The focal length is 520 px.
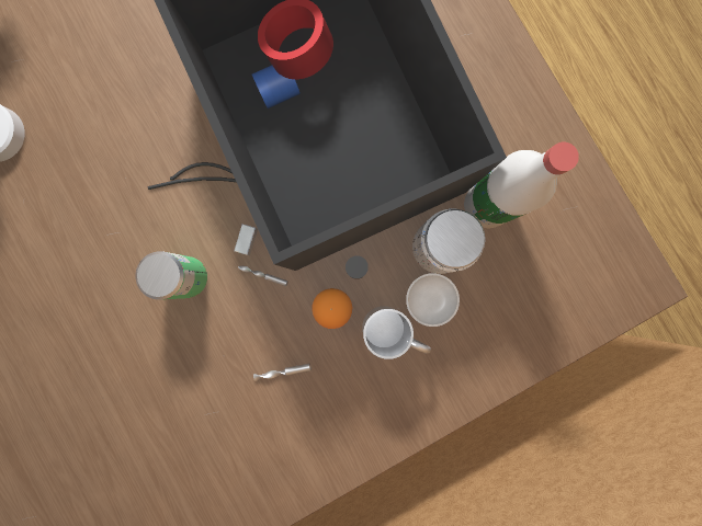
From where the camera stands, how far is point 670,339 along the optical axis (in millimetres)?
1680

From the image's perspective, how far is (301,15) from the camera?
760 mm

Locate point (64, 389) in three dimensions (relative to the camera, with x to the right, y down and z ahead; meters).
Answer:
(-0.452, 0.200, 0.817)

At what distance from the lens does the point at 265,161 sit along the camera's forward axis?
2.720 ft

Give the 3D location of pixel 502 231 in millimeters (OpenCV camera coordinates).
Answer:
(241, -50, 823)

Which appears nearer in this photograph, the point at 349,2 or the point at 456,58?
the point at 456,58

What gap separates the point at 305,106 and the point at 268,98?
0.227 ft

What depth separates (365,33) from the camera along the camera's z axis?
838 millimetres

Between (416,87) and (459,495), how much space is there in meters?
0.658

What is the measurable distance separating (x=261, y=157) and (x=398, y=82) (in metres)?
0.251

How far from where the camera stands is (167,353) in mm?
818

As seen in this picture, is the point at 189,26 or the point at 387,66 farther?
the point at 387,66

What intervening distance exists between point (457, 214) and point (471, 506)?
453 mm

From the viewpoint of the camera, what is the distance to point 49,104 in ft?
2.755

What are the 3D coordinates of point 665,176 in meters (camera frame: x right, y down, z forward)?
(1.035, -0.283, 1.706)

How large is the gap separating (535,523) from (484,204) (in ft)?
1.388

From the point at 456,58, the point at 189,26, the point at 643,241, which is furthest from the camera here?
the point at 643,241

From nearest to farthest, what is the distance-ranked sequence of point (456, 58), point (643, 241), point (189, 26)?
point (456, 58), point (189, 26), point (643, 241)

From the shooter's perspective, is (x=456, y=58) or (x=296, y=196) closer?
(x=456, y=58)

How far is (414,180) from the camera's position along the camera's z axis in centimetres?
82.6

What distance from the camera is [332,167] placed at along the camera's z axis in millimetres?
828

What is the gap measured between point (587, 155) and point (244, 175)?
1.816ft

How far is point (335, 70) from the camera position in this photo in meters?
0.836
